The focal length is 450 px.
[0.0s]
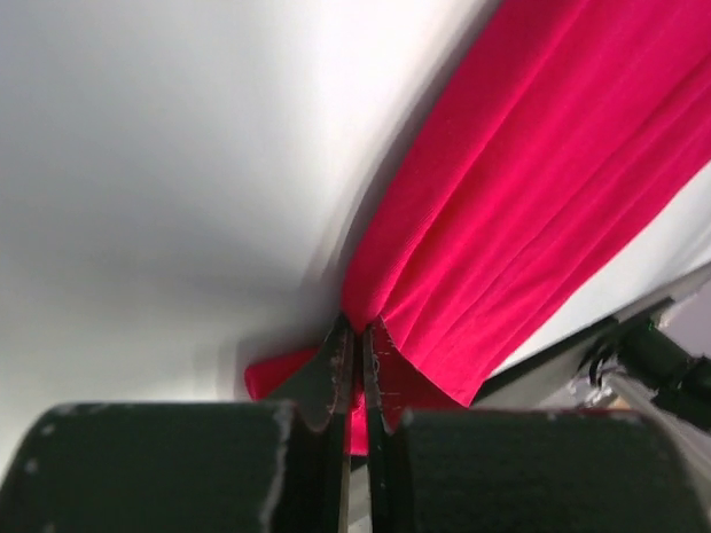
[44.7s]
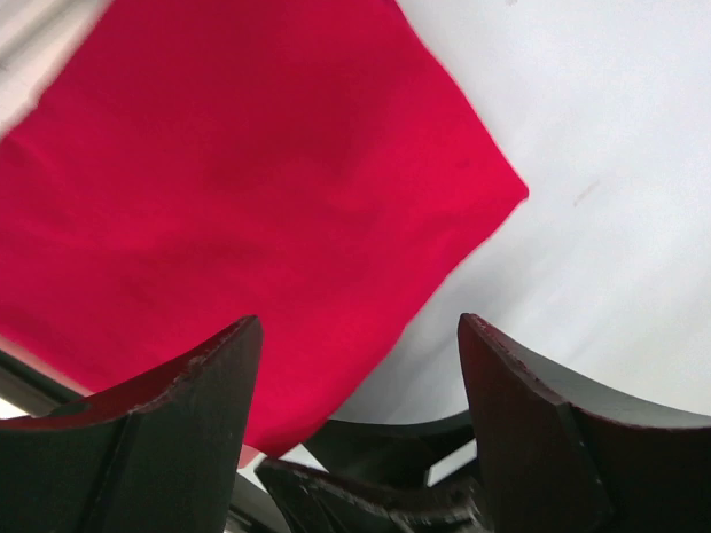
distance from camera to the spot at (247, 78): 19.0 cm
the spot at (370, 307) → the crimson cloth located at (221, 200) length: 9.1 cm
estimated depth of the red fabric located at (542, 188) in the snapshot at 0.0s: 16.7 cm
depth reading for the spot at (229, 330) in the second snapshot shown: 12.6 cm
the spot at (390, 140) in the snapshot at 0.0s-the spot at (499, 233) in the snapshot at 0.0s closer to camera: the spot at (390, 140) in the snapshot at 0.0s
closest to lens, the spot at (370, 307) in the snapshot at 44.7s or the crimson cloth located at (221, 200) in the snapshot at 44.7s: the crimson cloth located at (221, 200) in the snapshot at 44.7s
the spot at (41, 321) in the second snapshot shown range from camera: 21.1 cm
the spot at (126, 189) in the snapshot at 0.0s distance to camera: 8.0 cm
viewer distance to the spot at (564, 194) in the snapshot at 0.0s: 17.9 cm
